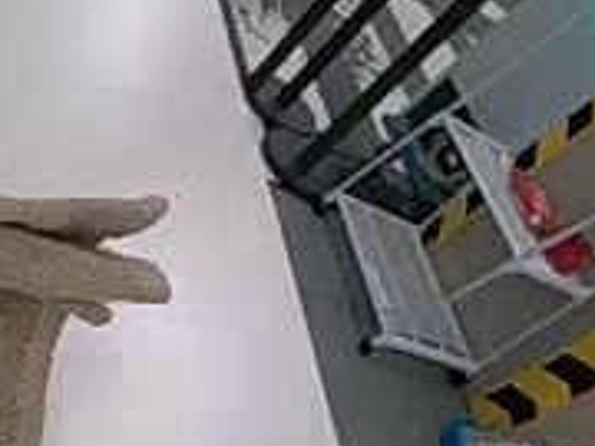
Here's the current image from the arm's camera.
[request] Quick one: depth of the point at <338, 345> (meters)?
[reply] approximately 2.01 m
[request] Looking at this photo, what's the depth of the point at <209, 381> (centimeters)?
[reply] approximately 41 cm
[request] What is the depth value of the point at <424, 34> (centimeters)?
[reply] approximately 218 cm
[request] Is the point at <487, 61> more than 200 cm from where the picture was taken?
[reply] yep
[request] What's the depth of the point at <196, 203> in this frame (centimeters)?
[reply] approximately 51 cm
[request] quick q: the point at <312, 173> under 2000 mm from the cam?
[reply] nope
